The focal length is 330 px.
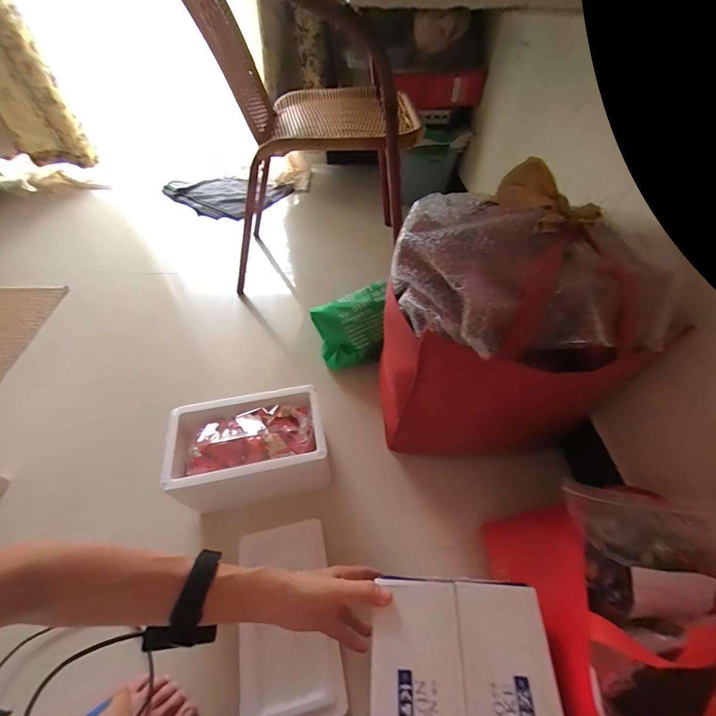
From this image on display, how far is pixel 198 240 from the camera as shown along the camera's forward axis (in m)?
1.361

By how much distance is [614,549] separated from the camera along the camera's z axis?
375 millimetres

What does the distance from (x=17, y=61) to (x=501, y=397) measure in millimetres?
1707

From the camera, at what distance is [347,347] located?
767mm

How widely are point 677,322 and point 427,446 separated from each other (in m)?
0.404

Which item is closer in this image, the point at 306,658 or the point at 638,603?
the point at 638,603

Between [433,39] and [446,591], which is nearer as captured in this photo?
[446,591]

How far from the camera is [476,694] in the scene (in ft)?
1.012

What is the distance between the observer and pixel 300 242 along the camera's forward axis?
1.707 meters

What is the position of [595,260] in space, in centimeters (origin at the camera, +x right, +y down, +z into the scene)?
(26.2, -10.7, 36.0)

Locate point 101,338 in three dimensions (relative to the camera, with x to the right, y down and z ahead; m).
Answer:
(-0.850, -0.065, 1.083)

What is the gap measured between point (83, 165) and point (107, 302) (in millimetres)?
671

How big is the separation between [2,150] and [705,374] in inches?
82.76

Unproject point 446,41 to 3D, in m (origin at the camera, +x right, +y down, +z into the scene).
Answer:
(0.251, -0.903, 0.934)

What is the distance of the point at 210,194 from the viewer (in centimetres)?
125.4

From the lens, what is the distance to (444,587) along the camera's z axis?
0.357 meters

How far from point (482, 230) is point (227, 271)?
1.334 m

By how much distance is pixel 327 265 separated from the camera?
1.755 m

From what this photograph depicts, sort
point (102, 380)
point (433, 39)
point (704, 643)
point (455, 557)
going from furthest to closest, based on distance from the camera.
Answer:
point (102, 380)
point (433, 39)
point (455, 557)
point (704, 643)

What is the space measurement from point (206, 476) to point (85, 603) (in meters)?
0.219

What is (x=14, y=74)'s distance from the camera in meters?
1.061

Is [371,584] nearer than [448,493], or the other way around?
[371,584]

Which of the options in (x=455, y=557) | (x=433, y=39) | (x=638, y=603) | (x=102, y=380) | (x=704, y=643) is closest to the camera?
(x=704, y=643)
